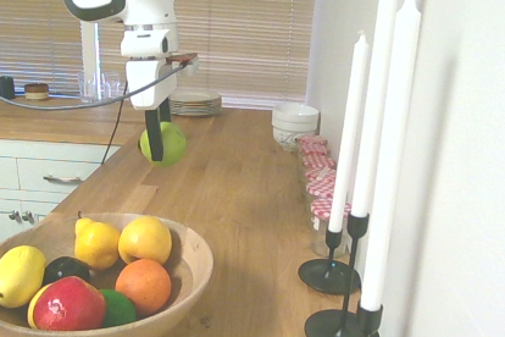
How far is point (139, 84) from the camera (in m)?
0.71
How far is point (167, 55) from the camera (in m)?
0.78
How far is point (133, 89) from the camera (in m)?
0.71
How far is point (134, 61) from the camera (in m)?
0.71
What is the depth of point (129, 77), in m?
0.71
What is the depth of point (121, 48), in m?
0.71
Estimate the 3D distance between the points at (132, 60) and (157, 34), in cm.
6.0
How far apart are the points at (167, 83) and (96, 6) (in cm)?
16.7
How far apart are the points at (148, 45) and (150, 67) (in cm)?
3.2
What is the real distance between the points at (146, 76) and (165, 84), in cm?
9.0
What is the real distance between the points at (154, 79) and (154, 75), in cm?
0.7
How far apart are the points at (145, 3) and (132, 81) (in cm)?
12.6
